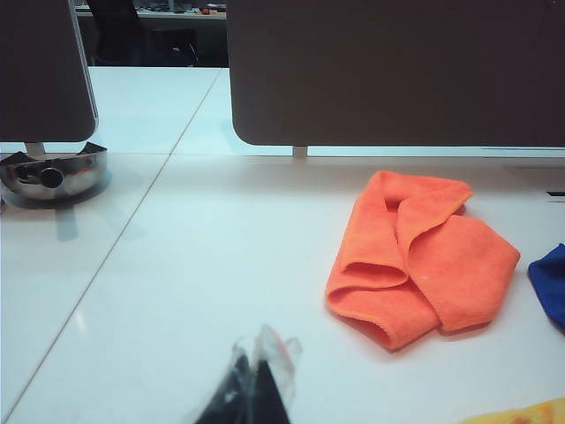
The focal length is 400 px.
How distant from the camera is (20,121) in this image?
558mm

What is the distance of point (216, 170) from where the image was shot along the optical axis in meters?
0.573

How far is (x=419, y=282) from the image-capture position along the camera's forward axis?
33.4 centimetres

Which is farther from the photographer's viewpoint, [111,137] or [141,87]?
[141,87]

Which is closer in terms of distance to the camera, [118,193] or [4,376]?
[4,376]

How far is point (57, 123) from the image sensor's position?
0.563 metres

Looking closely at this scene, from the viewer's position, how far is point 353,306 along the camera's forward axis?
0.315 meters

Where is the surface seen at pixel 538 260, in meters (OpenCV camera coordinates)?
(0.233, 0.044, 0.378)

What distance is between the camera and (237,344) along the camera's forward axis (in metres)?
0.298

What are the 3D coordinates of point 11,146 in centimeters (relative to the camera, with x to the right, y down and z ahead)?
(-44.6, -10.7, 64.2)

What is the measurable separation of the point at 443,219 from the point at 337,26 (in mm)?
286

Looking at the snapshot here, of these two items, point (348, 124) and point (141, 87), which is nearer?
point (348, 124)

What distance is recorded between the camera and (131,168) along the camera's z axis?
573 millimetres

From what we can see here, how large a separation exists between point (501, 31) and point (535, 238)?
0.939 feet

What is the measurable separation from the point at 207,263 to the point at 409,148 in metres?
0.402

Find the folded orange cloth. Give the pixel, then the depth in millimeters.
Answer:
[419,256], 372 millimeters

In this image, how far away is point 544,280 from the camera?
1.187 ft

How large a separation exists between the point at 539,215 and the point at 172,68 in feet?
3.512
